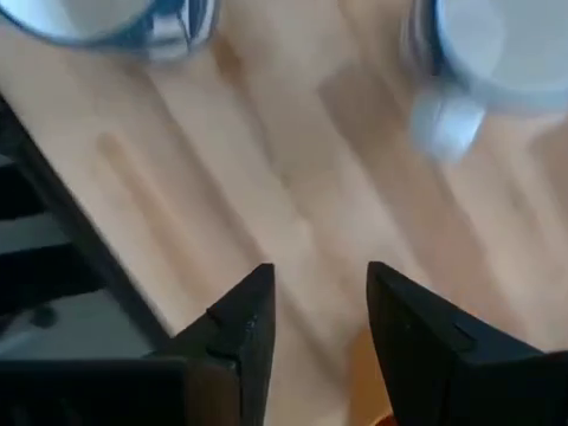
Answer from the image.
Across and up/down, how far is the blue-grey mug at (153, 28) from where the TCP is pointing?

Left 6.7 centimeters, up 7.2 centimeters.

